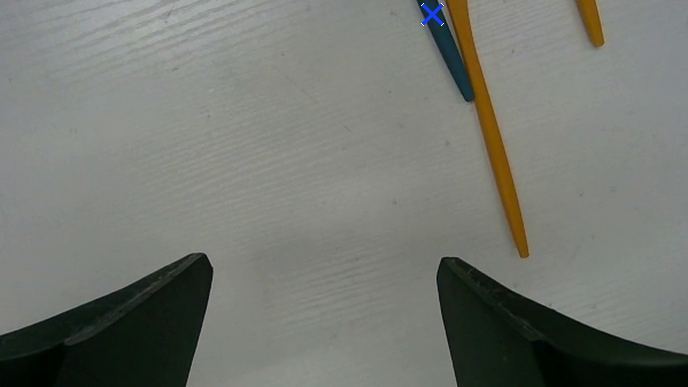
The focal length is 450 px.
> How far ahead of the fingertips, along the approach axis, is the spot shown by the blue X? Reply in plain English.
Ignoring sideways offset, the spot shown by the blue X is ahead of the fingertips along the gripper's axis by 12.1 cm.
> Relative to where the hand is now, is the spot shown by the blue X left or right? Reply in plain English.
The side of the gripper that the spot shown by the blue X is on is the right.
